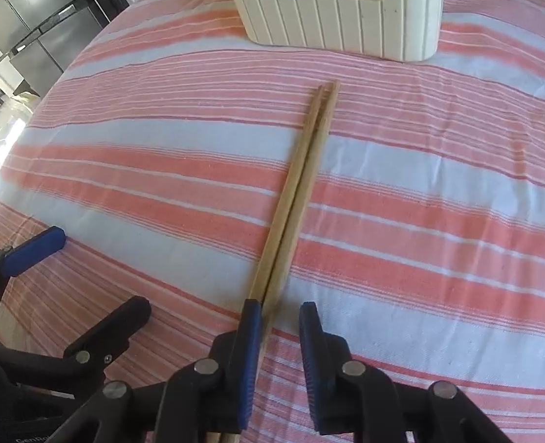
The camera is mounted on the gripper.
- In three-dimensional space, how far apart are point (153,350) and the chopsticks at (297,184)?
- 11.3 centimetres
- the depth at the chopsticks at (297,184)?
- 15.2 centimetres
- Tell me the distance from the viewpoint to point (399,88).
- 16.6 centimetres
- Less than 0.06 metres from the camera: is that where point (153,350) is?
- No
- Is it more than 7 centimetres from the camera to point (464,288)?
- Yes
